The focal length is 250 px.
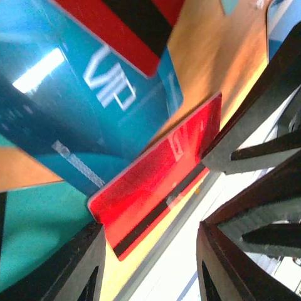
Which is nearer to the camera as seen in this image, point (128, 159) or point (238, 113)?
point (128, 159)

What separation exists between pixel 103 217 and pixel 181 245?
99 millimetres

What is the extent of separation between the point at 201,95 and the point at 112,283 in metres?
0.103

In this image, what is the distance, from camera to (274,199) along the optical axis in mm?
69

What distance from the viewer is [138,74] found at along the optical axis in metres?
0.077

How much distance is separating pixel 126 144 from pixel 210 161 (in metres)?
0.063

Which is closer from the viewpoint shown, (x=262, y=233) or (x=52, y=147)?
(x=52, y=147)

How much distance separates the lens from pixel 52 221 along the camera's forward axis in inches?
3.07

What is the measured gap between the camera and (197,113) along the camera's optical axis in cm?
11.6

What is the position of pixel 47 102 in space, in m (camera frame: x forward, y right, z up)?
(0.060, -0.025, 0.012)

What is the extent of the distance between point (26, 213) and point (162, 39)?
0.219ft

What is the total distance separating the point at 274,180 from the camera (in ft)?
0.236

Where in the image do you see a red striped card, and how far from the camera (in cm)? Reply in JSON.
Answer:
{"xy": [156, 178], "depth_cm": 11.4}

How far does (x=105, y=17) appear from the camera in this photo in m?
0.060

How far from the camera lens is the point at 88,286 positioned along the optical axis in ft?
0.270

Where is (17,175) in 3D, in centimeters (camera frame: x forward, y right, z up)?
(6.3, -3.4, -0.7)

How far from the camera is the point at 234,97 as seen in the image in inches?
5.58
